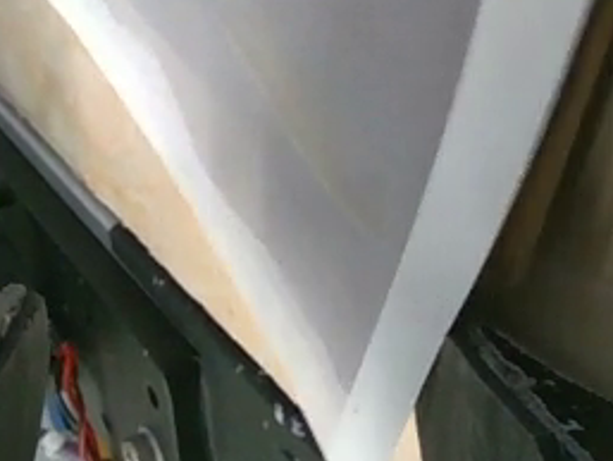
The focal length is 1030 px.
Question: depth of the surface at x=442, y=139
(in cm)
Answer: 13

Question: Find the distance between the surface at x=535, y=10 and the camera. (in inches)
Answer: 4

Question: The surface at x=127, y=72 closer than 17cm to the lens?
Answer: No.

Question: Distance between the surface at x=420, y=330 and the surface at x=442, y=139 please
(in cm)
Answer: 3

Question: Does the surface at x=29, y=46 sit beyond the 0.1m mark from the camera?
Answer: Yes.

